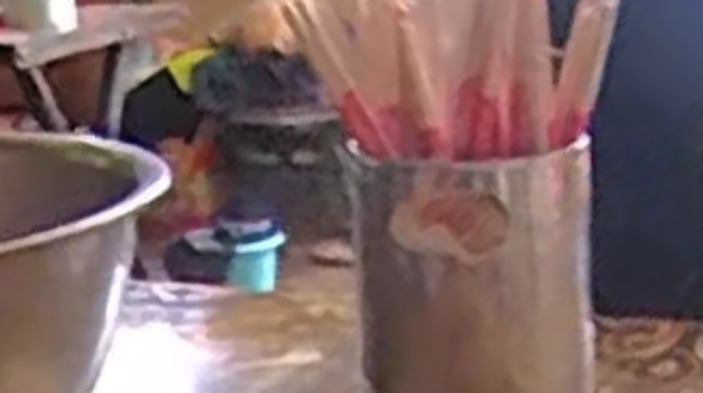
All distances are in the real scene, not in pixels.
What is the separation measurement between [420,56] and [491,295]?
0.106 metres

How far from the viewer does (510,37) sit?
0.595 meters

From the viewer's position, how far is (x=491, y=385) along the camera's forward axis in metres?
0.645

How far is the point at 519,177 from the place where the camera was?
59.6 cm

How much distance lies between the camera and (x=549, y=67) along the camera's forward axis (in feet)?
1.923

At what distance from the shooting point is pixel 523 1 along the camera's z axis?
0.581 metres

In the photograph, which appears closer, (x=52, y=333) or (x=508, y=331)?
(x=508, y=331)

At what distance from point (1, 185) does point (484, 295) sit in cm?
39.2

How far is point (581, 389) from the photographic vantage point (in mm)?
673

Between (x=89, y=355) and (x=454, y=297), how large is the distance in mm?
261

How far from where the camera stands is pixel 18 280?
752 millimetres

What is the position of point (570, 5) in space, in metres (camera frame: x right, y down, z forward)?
(0.083, -0.072, 0.579)

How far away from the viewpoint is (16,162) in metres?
0.928

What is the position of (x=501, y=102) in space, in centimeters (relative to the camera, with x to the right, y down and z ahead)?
(6.0, -3.8, 60.9)

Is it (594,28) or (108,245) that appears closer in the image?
(594,28)

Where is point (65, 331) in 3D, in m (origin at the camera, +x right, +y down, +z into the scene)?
(-0.146, 0.069, 0.797)

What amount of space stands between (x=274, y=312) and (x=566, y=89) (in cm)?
44.3

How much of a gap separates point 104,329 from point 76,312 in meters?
0.026

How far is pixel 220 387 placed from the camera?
87.8 centimetres

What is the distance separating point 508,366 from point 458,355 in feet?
0.082
